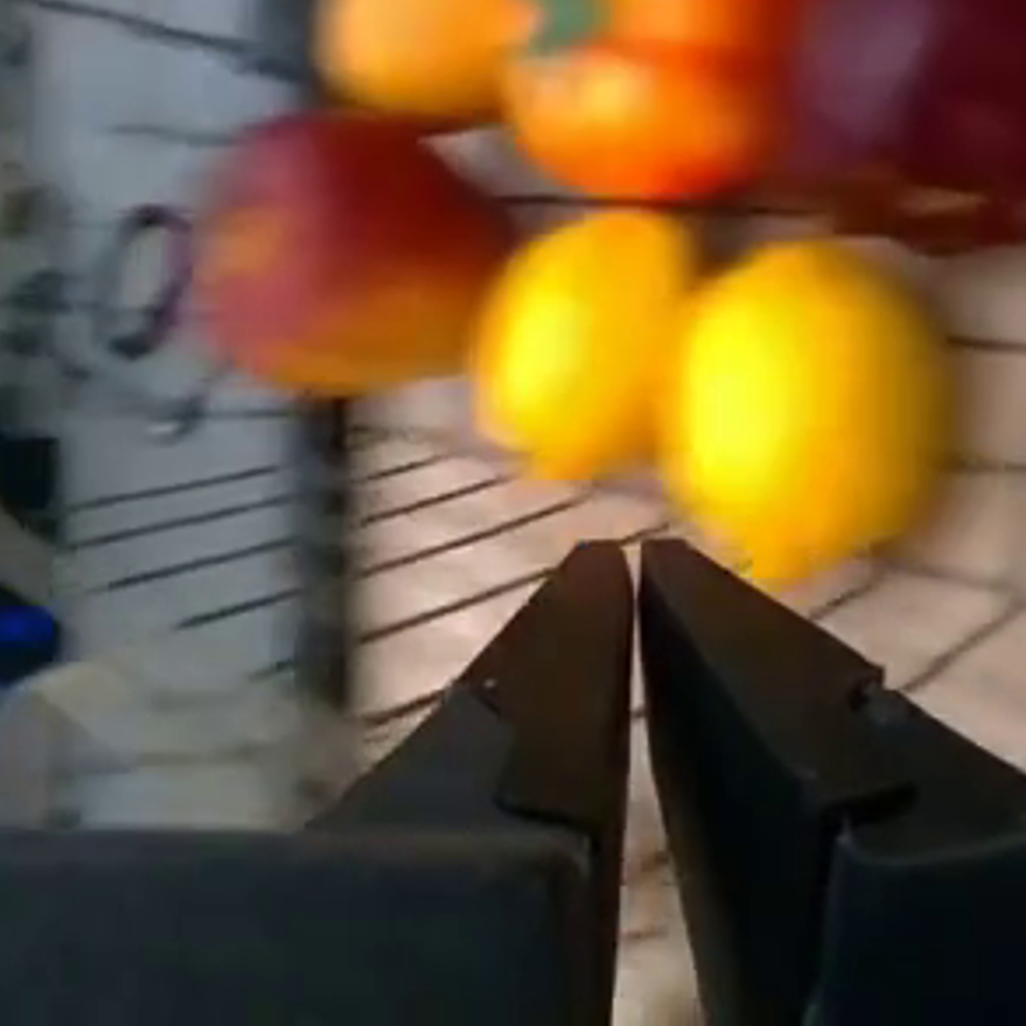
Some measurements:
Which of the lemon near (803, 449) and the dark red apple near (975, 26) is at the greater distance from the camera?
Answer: The lemon is deeper.
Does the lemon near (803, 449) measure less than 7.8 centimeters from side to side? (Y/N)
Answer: Y
